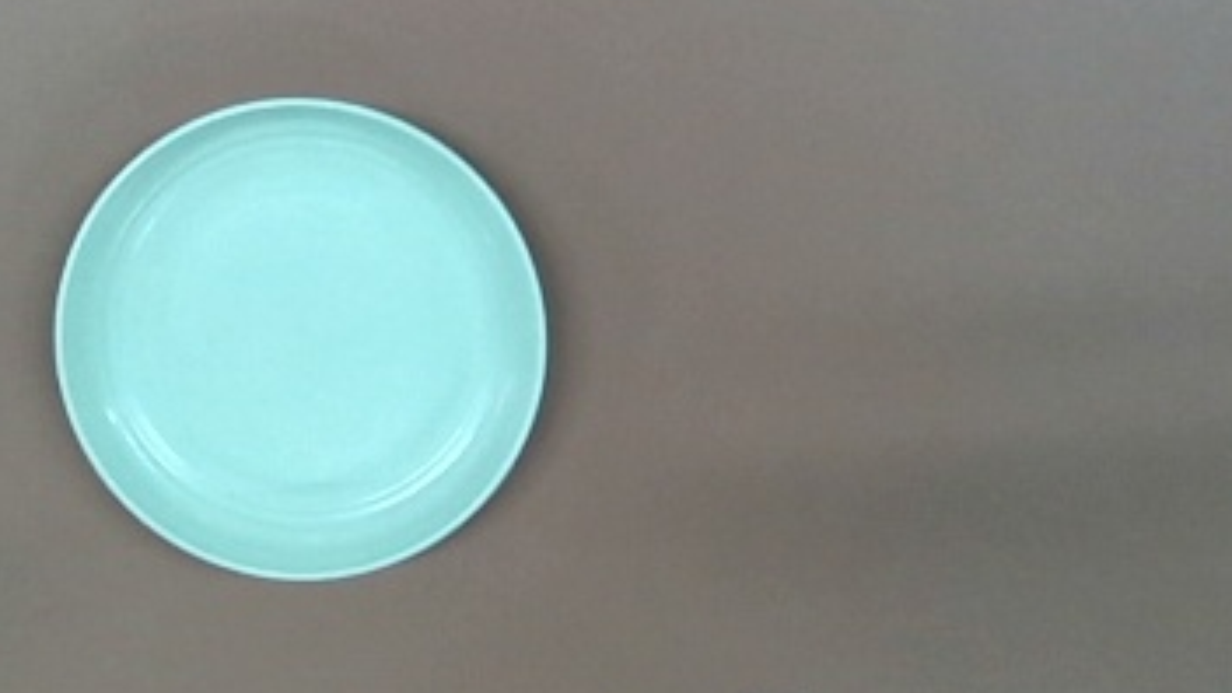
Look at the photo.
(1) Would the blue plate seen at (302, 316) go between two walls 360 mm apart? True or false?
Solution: true
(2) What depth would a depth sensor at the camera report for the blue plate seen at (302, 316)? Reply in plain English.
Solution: The camera sees the blue plate seen at (302, 316) at a depth of 567 mm.
